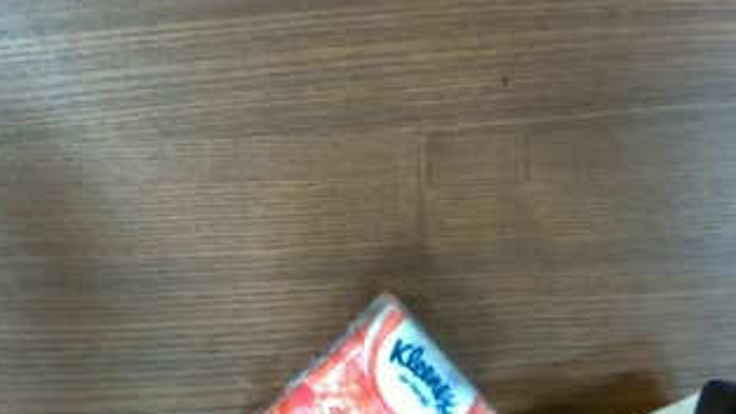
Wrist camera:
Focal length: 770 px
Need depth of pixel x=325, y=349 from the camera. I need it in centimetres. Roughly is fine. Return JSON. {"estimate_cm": 26}
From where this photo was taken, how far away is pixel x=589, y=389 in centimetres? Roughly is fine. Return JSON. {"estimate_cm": 30}
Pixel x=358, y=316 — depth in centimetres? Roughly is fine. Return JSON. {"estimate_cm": 28}
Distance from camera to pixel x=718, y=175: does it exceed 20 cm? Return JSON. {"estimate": true}
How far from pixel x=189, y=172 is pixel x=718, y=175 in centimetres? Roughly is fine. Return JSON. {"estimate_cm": 19}
